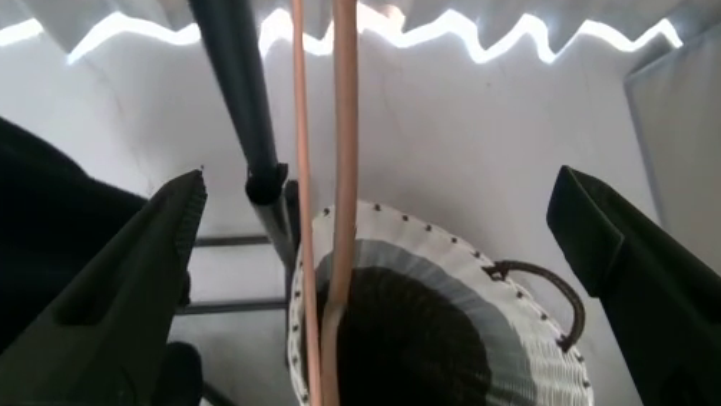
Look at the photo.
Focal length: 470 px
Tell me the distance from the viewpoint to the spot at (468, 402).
about 36.2 in

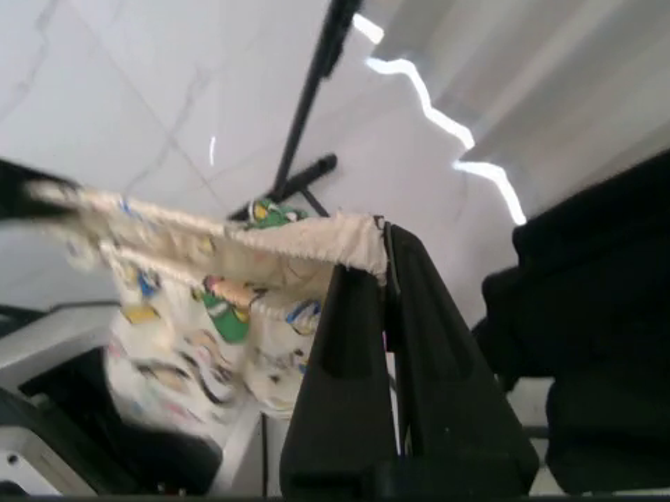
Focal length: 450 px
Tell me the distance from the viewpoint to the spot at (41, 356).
about 26.9 in

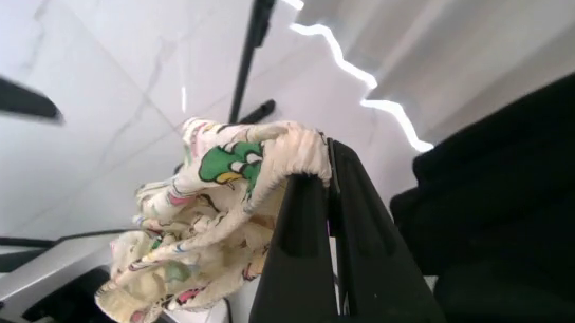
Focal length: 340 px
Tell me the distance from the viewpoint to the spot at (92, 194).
about 38.2 in

